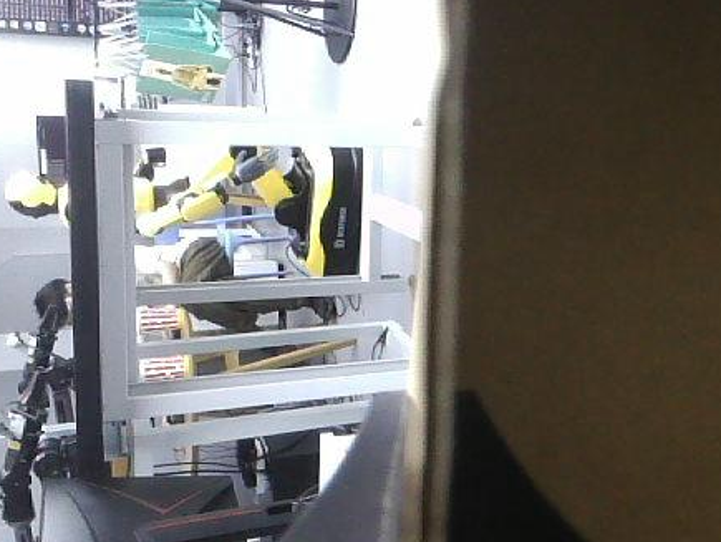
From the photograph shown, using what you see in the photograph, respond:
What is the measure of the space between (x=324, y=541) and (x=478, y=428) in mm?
29

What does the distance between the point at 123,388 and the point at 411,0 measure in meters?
1.660

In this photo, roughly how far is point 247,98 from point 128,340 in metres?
3.237

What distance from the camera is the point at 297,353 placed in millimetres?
2383

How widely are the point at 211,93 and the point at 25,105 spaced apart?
1.804 meters

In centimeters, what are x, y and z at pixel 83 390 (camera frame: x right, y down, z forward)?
(-48.6, 21.0, 151.0)

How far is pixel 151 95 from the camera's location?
3.232 metres

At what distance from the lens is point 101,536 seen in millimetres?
1271

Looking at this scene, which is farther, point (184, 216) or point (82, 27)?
point (82, 27)

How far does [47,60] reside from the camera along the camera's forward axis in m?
4.562

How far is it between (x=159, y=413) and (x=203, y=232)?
2.118m

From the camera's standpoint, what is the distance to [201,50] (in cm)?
308.5

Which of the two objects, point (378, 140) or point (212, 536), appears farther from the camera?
point (378, 140)

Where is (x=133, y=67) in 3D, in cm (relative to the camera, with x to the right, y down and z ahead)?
(-84.9, -77.0, 314.0)

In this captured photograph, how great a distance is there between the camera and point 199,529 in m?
1.188

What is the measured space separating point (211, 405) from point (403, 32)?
168.2 centimetres

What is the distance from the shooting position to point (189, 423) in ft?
4.798

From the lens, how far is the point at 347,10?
323.0 cm

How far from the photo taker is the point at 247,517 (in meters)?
1.199

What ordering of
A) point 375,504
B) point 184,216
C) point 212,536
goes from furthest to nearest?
point 184,216 > point 212,536 > point 375,504

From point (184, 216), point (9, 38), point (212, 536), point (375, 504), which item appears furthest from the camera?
point (9, 38)

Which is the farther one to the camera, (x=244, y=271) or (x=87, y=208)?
(x=244, y=271)

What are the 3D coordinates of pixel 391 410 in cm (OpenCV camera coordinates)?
(0.4, 1.8, 10.9)
